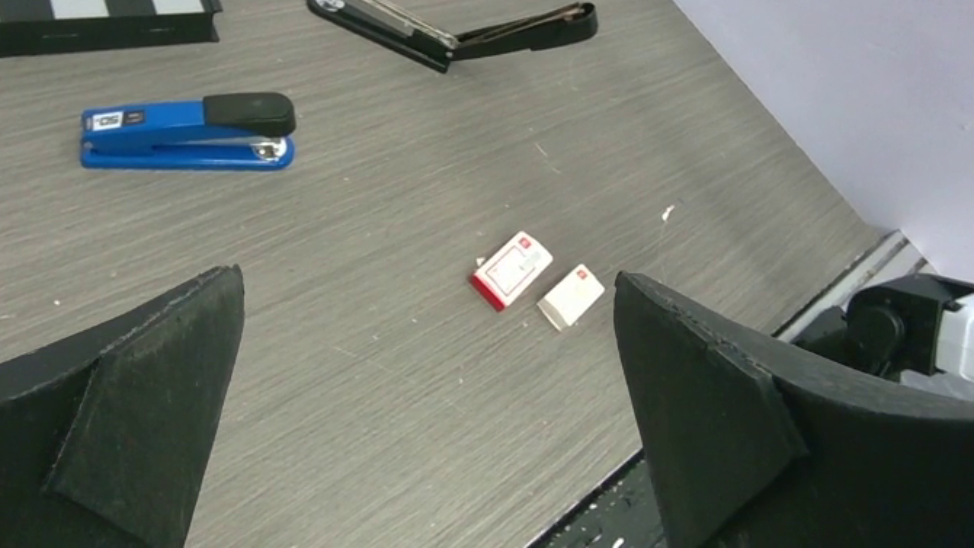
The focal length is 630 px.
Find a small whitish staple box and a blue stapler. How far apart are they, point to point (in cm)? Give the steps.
Small whitish staple box: pixel (576, 292), depth: about 52.4 cm
Blue stapler: pixel (221, 133), depth: about 45.4 cm
Offset across the image: about 30.0 cm
Depth offset = 52.4 - 45.4 = 7.0 cm
Total distance = sqrt(offset across the image^2 + depth offset^2) = sqrt(30.0^2 + 7.0^2) = 30.8 cm
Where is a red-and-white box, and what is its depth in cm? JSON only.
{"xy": [508, 272], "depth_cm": 51.2}
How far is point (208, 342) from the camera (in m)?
0.125
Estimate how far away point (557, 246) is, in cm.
56.5
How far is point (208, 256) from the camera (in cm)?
44.7
